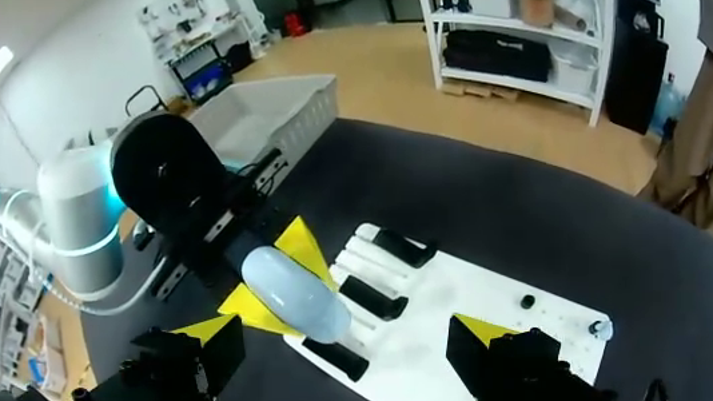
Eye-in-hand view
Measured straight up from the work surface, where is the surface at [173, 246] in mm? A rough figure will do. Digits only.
163
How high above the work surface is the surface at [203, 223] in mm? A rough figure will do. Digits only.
158
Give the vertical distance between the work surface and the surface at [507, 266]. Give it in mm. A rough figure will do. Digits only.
0
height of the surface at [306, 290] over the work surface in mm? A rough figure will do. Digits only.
163
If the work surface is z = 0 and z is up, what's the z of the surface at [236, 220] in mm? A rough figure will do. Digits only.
142
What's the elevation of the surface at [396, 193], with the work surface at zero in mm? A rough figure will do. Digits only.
0
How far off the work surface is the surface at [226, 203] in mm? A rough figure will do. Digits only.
155
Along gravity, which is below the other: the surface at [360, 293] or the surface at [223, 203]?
surface at [360, 293]
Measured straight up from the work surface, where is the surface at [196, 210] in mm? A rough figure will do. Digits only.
164
